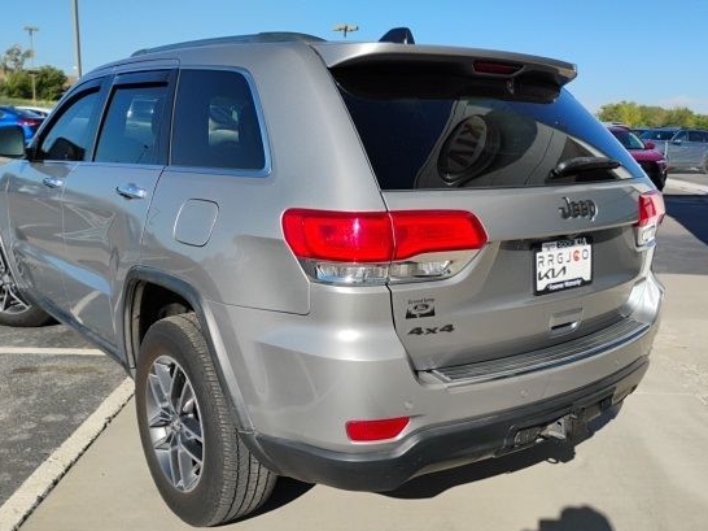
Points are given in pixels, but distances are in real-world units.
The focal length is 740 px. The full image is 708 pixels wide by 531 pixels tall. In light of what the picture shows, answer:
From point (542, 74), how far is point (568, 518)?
5.99ft

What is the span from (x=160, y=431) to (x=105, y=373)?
1624 millimetres

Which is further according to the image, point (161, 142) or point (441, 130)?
point (161, 142)

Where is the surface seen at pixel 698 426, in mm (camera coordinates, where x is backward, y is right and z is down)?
(-3980, 1852, 865)

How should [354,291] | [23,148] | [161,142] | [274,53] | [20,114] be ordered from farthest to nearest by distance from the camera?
1. [20,114]
2. [23,148]
3. [161,142]
4. [274,53]
5. [354,291]

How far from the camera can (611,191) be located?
2.81 m

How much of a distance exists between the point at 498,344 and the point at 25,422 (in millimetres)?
2633

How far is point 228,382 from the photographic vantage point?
2.49 metres

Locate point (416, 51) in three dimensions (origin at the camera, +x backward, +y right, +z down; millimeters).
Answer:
(-2469, 210, -714)

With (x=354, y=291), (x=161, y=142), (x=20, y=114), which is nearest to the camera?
(x=354, y=291)

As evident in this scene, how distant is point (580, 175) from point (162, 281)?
5.29 feet

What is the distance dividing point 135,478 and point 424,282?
6.03 ft

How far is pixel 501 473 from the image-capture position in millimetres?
3432

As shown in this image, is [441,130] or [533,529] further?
[533,529]

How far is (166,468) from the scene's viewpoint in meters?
3.04

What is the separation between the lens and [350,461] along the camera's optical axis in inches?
90.1

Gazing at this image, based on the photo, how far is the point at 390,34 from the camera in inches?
107

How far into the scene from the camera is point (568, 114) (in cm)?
302

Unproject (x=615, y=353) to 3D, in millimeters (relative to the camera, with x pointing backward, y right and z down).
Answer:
(-2827, 999, 337)

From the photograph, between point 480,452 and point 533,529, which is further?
point 533,529

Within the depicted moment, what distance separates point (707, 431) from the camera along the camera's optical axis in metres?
3.92

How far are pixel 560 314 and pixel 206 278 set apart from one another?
4.15 ft

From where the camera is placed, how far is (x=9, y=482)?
3225mm
